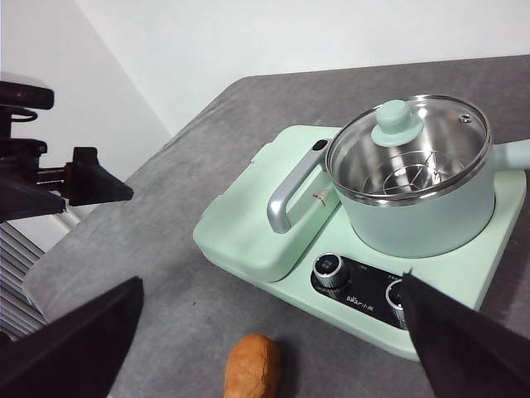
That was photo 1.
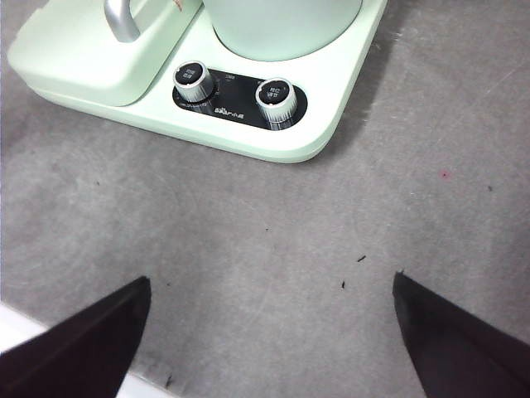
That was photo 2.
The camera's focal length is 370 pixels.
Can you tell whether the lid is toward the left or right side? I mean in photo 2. left
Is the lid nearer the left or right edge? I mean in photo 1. right
